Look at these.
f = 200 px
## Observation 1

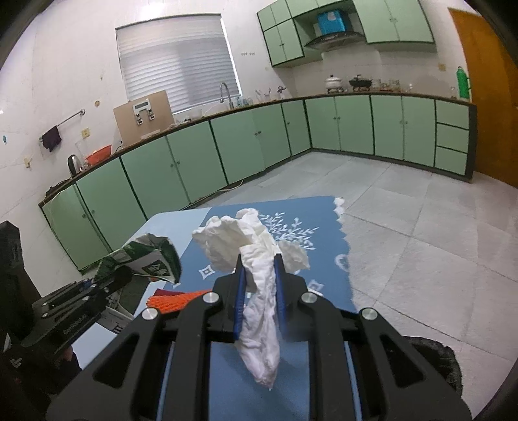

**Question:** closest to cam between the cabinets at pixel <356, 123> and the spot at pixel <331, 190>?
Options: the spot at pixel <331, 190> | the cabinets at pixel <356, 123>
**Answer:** the spot at pixel <331, 190>

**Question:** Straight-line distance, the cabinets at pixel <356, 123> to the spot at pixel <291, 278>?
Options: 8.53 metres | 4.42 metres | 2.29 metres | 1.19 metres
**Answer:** 2.29 metres

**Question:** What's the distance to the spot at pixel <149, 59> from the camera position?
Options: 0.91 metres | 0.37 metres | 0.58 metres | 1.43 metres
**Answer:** 1.43 metres

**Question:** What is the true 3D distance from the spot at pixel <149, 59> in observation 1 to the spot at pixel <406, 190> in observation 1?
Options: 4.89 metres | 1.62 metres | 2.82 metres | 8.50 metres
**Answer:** 2.82 metres

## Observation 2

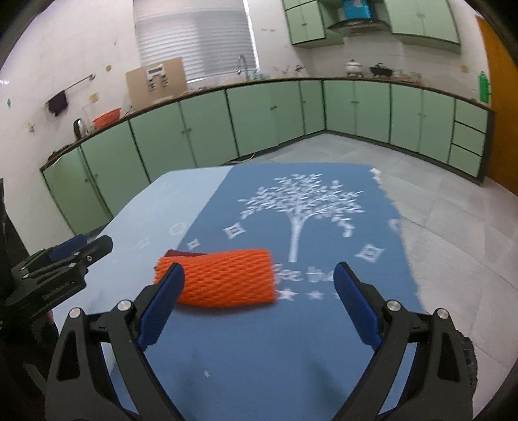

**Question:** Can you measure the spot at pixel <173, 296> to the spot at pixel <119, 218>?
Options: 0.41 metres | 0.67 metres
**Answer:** 0.41 metres

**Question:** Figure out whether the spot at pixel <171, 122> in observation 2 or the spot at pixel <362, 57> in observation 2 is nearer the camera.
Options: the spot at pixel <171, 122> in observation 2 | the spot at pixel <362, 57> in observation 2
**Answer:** the spot at pixel <171, 122> in observation 2

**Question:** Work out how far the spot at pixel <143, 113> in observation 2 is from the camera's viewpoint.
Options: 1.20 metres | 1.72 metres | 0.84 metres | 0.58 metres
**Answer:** 1.20 metres

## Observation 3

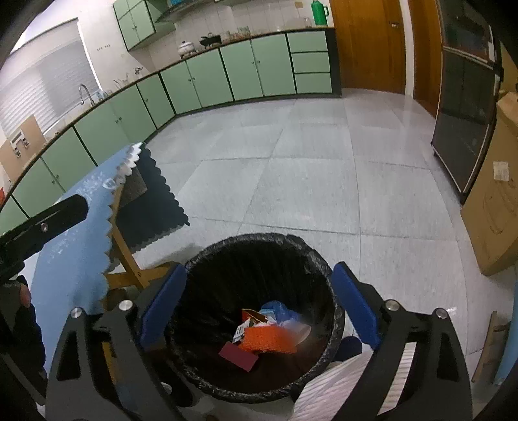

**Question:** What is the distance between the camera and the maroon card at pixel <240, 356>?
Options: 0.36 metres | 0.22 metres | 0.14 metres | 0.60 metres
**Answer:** 0.36 metres

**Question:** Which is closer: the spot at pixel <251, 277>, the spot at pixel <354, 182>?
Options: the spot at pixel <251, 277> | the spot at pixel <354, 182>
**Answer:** the spot at pixel <251, 277>

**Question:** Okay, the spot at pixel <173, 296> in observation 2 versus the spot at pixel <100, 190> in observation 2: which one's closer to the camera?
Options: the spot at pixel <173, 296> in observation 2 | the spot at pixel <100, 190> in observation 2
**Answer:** the spot at pixel <173, 296> in observation 2

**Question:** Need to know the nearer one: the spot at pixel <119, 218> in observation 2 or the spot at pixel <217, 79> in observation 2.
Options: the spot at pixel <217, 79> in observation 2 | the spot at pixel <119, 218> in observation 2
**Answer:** the spot at pixel <119, 218> in observation 2

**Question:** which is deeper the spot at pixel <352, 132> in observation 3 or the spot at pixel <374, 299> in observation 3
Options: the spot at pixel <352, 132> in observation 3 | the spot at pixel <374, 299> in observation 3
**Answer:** the spot at pixel <352, 132> in observation 3

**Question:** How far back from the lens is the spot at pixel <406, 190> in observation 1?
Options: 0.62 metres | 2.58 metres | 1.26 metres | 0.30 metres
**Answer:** 1.26 metres

